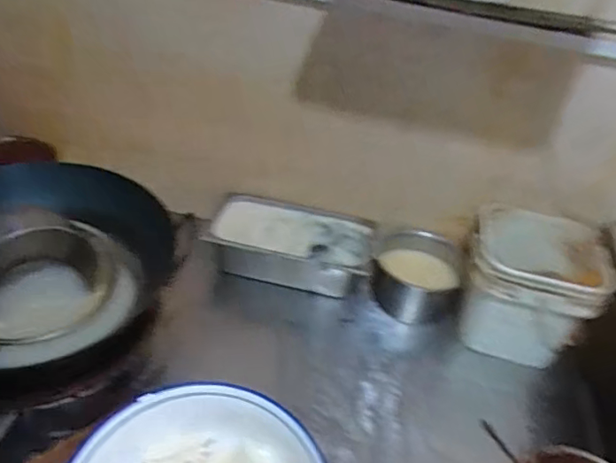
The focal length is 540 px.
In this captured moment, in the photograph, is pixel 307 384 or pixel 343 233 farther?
pixel 343 233

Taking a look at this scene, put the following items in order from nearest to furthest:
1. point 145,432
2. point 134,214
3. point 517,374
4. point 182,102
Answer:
point 145,432 < point 134,214 < point 517,374 < point 182,102

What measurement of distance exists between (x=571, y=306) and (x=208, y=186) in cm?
73.4

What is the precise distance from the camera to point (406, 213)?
1.101 m

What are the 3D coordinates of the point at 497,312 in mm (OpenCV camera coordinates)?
(325, 140, 934)

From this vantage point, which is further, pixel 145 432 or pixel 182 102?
pixel 182 102

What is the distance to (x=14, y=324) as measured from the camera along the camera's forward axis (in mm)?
724

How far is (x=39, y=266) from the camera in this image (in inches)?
31.09

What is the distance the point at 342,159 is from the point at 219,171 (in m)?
0.272

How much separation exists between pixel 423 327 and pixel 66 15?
2.965 ft

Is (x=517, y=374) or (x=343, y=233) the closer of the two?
(x=517, y=374)

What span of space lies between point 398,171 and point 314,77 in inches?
9.50

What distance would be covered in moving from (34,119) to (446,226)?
3.025 feet

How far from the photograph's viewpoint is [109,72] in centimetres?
111.1

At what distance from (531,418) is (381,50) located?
2.178ft

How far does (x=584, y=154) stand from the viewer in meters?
0.932

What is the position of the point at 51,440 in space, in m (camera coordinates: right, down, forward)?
(-0.357, 0.291, 0.735)

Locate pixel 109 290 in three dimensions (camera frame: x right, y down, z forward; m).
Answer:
(-0.295, 0.088, 0.792)

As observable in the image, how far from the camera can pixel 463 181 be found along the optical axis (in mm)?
1021

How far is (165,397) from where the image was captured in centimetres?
44.1

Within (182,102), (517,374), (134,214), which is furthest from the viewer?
(182,102)

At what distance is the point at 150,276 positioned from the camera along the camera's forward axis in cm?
82.3

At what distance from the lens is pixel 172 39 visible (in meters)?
1.029
